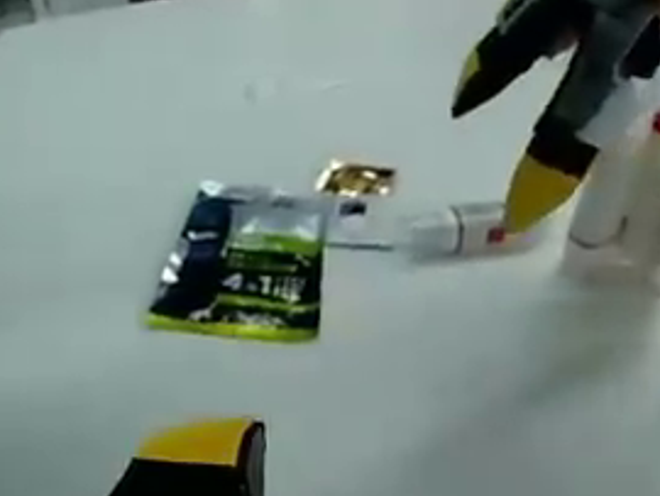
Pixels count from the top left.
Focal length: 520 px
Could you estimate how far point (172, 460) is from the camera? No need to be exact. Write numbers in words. Ten centimetres.
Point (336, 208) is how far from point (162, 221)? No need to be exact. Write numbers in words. Fifteen centimetres.
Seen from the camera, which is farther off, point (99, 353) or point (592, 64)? Point (99, 353).
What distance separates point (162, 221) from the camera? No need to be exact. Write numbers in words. Forty-two centimetres.
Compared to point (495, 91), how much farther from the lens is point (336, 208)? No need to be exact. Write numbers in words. Thirteen centimetres.
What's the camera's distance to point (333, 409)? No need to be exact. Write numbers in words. Twenty-eight centimetres.
